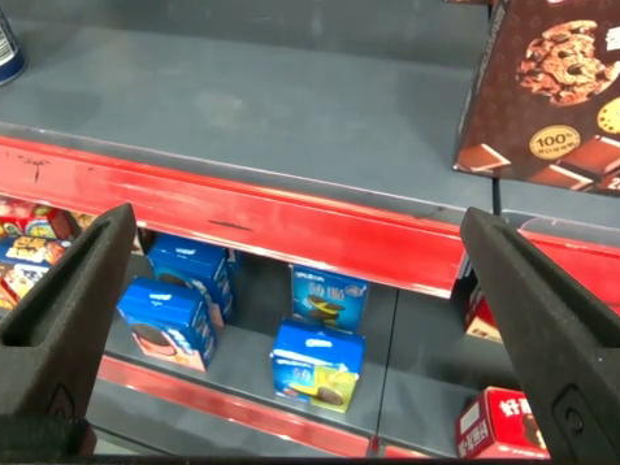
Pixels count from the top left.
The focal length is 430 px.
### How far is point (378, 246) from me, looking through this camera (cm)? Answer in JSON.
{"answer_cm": 22.7}

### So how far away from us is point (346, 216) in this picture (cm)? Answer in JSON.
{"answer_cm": 22.2}

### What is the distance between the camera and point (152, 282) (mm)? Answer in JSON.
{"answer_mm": 513}

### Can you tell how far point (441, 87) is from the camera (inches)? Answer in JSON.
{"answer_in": 11.6}

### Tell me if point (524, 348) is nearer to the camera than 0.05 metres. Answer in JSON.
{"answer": false}

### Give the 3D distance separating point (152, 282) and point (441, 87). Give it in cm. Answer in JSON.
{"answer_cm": 39.2}

